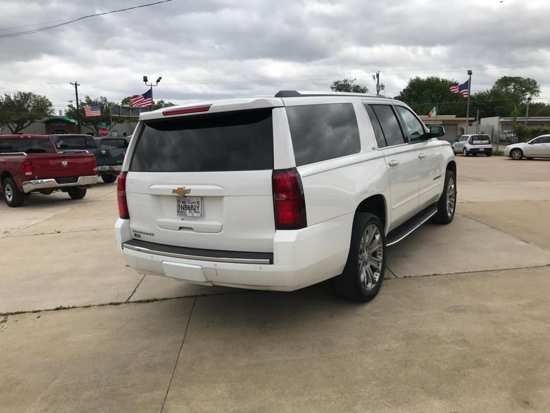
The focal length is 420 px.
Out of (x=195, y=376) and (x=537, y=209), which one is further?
(x=537, y=209)

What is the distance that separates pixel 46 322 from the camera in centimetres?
397

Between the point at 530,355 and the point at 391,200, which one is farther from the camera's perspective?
the point at 391,200

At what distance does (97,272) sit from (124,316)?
1.51m

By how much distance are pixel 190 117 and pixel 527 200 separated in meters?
8.35

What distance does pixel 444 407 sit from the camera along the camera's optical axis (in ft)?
8.18

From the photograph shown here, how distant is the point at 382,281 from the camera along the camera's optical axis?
4.22 metres

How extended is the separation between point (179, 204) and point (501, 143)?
4641cm

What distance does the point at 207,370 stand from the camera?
9.92 ft

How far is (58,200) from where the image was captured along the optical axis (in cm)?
1194

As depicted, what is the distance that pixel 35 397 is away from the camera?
2807 mm

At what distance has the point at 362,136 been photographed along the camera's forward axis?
4.11 m

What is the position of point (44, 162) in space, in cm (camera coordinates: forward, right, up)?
(1011, -552, 106)

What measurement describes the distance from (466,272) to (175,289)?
10.6 ft

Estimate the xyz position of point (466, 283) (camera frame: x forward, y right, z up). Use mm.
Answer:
(4359, 1978, -800)

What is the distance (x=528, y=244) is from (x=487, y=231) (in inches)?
30.0

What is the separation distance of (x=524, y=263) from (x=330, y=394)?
11.3ft

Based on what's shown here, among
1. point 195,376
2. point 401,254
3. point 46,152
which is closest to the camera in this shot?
point 195,376

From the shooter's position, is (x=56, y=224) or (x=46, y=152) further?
(x=46, y=152)

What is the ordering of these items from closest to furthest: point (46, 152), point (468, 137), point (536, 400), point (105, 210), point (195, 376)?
point (536, 400)
point (195, 376)
point (105, 210)
point (46, 152)
point (468, 137)

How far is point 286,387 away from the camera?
277 centimetres

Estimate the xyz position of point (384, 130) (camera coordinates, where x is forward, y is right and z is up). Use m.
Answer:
(4.64, 1.21, 0.83)

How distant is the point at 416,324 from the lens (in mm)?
3533
